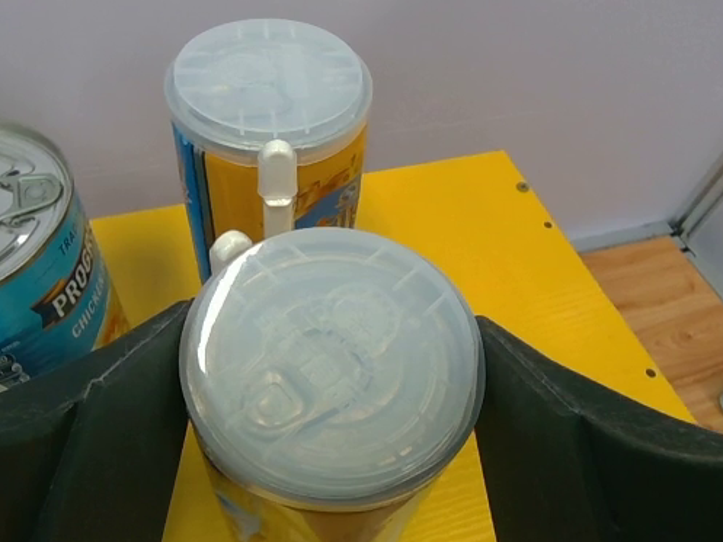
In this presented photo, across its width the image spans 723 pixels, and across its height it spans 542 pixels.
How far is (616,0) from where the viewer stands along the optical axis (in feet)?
1.711

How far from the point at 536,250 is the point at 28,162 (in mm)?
263

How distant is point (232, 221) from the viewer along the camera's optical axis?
0.183 m

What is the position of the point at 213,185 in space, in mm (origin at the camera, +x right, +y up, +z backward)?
(-46, 27, -174)

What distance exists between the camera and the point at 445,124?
57.5 centimetres

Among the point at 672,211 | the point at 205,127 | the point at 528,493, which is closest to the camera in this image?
the point at 528,493

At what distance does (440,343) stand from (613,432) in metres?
0.049

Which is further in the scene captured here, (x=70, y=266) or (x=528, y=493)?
(x=70, y=266)

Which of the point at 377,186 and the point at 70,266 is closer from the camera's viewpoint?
the point at 70,266

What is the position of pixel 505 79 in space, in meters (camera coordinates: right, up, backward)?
(0.140, 0.188, -0.554)

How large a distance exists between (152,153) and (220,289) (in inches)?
16.09

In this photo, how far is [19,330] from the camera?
0.173m

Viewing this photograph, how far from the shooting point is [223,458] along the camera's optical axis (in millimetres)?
109

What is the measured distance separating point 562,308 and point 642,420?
0.239m

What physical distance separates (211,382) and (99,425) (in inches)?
1.17

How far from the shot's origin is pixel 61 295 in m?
0.183

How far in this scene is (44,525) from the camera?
2.75 inches

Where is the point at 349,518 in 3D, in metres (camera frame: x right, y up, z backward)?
(-0.002, -0.049, -0.115)

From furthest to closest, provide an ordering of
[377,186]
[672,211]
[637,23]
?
[672,211] > [637,23] > [377,186]

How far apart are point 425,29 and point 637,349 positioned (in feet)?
1.045

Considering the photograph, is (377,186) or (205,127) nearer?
(205,127)

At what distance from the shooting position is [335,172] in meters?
0.178

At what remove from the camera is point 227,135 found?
159 mm
